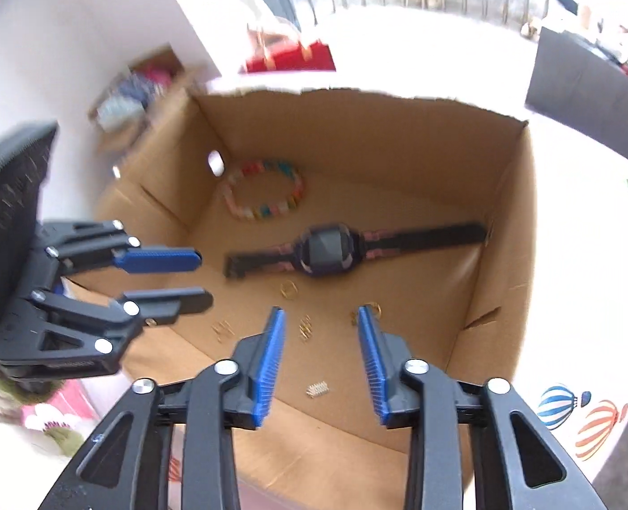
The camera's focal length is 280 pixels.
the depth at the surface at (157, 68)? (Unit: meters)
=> Depth: 0.832 meters.
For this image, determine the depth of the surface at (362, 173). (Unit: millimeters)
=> I'd say 226 millimeters.
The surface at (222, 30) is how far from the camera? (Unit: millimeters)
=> I'd say 739 millimeters.
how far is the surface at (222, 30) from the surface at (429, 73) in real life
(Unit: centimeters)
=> I'd say 86.9 centimeters.
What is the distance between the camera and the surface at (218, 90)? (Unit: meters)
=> Depth: 0.202 meters.
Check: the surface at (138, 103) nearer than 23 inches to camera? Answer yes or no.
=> No
